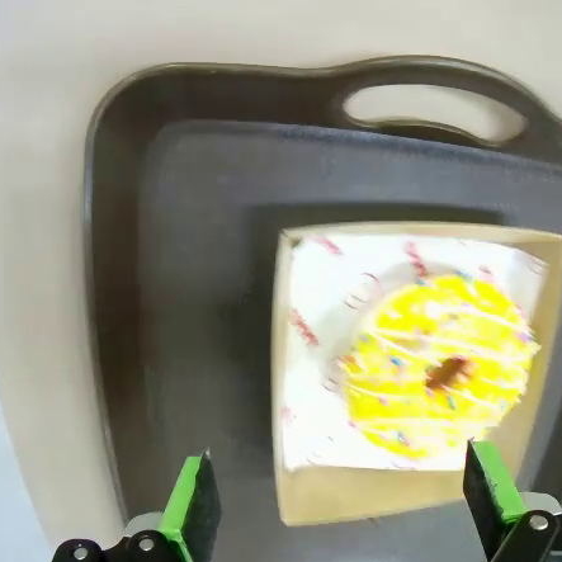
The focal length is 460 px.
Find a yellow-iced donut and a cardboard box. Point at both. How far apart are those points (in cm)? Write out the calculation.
Yellow-iced donut: at (437, 367), depth ≈ 19.8 cm
Cardboard box: at (315, 495), depth ≈ 22.7 cm
Difference across the image ≈ 9.1 cm
Depth difference = 22.7 − 19.8 = 2.9 cm
Total distance = √(difference across the image² + depth difference²) = √(9.1² + 2.9²) = 9.6 cm
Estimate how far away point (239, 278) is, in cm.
20.6
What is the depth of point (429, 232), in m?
0.201
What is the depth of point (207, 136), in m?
0.183
